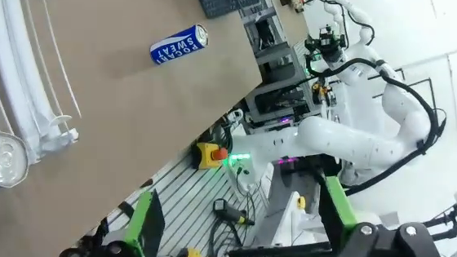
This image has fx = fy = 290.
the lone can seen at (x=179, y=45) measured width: 4.8cm
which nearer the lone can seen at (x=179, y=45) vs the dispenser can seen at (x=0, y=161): the dispenser can
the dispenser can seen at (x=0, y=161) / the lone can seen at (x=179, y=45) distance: 45.7cm
